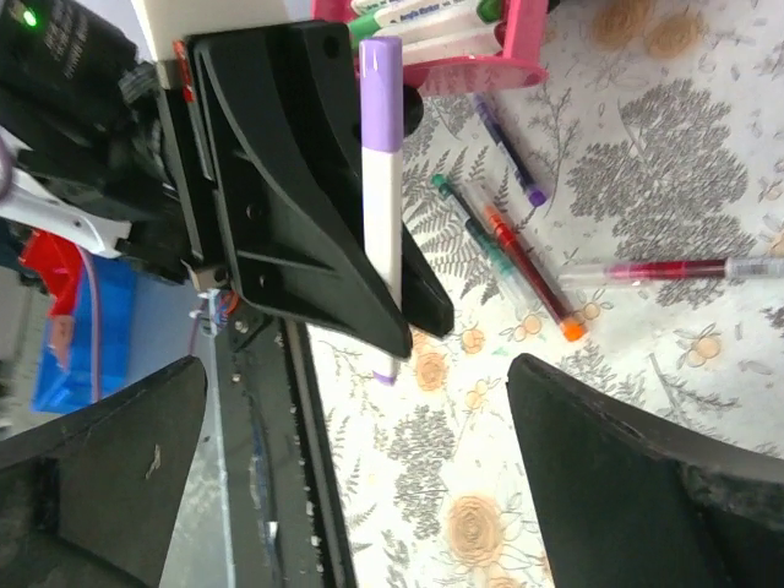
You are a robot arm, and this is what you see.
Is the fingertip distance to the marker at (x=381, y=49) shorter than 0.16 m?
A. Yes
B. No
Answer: A
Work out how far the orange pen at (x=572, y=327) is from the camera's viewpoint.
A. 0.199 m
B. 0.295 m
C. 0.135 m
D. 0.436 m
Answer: B
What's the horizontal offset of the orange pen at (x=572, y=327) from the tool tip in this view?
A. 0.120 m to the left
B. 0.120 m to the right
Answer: B
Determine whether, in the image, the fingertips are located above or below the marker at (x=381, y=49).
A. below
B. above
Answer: A
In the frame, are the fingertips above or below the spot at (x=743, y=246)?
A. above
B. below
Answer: B
